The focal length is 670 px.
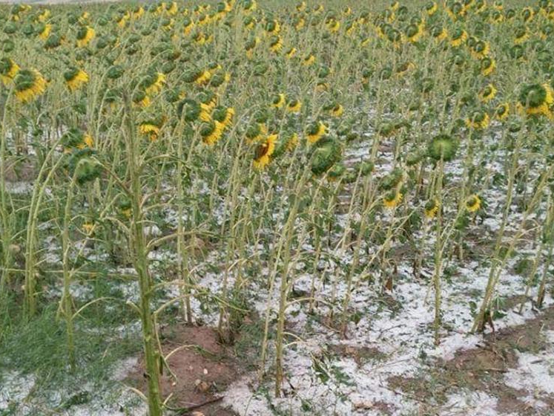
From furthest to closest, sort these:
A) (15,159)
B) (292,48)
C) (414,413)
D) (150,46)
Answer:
(292,48)
(150,46)
(15,159)
(414,413)

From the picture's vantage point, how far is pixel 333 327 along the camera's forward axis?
10.7 ft

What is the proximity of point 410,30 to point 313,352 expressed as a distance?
3.52m

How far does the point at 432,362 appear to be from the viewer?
302 centimetres

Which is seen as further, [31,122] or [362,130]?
[362,130]

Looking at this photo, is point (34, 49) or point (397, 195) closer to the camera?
point (397, 195)

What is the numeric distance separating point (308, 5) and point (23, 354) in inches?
393

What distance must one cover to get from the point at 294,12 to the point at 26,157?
8013mm

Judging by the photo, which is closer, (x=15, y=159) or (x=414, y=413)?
(x=414, y=413)

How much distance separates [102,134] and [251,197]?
144 cm

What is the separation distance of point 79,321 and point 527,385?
196cm

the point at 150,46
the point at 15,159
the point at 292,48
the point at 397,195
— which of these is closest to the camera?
the point at 397,195

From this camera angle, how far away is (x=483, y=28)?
27.5 ft

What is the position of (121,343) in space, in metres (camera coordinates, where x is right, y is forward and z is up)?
(-0.67, 2.89, -0.58)

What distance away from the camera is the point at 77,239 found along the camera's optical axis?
3.78 meters

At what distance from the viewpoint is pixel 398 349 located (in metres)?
3.09

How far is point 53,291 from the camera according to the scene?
326 centimetres

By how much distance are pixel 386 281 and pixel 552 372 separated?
959 millimetres

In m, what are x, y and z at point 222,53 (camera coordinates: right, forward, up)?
(-0.49, 6.01, 1.38)

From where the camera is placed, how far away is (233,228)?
122 inches

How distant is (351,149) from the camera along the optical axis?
18.3 feet

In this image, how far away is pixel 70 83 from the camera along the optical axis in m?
3.28

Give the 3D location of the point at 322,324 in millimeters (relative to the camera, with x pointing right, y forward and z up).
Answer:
(223, 3277, -563)
